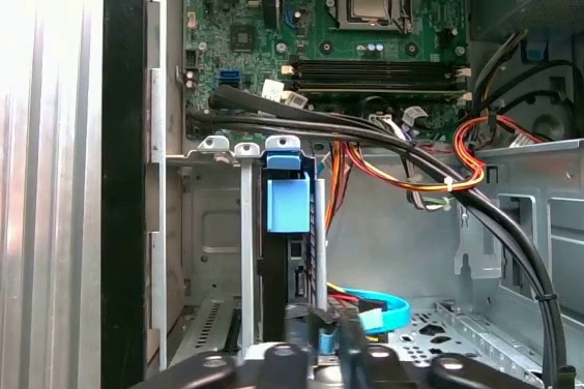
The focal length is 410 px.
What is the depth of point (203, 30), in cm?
34.1
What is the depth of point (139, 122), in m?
0.18
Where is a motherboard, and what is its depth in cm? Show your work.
Location: (334, 3)
Edges: (186, 19), (465, 19)
Apparent size = 465 - 186 = 279 px
Actual size ≈ 24.2 cm
Depth = focal length × actual size / apparent size = 410 × 24.2 / 279 = 35.6 cm
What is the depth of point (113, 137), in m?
0.18
